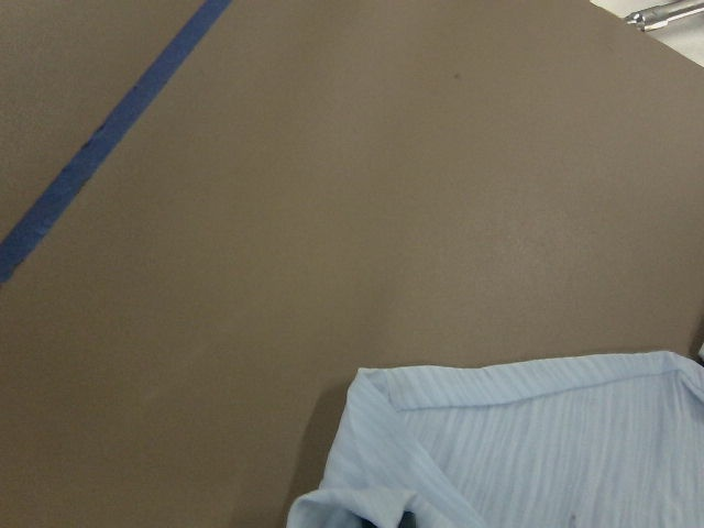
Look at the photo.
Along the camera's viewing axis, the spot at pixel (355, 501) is 6.5 inches out.
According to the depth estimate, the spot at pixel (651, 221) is 10.5 inches from the camera.
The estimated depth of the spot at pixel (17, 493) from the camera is 6.0 inches.
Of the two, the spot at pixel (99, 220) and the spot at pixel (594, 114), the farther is the spot at pixel (594, 114).
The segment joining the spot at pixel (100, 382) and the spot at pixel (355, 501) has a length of 3.6 inches.
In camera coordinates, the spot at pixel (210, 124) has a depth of 8.5 inches.
